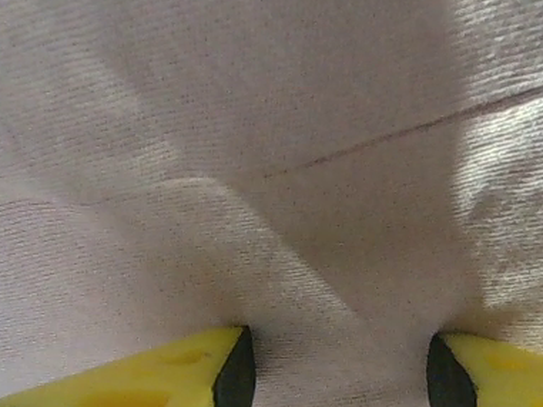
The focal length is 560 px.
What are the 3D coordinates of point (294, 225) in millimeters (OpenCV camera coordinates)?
(3, 3, 80)

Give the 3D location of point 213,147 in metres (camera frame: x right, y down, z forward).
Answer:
(-0.007, -0.007, 0.074)

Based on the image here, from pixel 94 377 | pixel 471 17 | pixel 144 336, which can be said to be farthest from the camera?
pixel 144 336

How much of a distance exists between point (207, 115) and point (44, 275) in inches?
1.68

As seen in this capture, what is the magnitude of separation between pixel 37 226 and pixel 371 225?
0.165 ft

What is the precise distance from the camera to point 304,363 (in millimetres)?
98

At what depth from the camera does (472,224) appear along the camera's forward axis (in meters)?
0.074

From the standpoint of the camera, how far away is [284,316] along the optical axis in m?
0.091

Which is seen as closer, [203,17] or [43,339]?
[203,17]

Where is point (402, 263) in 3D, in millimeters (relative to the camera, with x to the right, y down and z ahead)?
(19, 9, 81)

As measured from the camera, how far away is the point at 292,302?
8.9 cm

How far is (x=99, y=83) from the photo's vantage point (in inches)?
2.78

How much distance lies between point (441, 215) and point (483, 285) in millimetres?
15

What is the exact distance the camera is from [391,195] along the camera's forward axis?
0.244ft

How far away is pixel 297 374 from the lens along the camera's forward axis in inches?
3.92

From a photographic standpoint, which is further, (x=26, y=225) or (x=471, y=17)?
(x=26, y=225)

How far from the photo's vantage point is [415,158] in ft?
0.230

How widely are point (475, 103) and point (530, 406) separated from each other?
0.037 m

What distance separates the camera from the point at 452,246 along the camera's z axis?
77mm

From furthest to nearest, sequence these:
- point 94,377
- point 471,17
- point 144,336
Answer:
point 144,336 > point 94,377 > point 471,17

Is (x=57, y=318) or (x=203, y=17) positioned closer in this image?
(x=203, y=17)
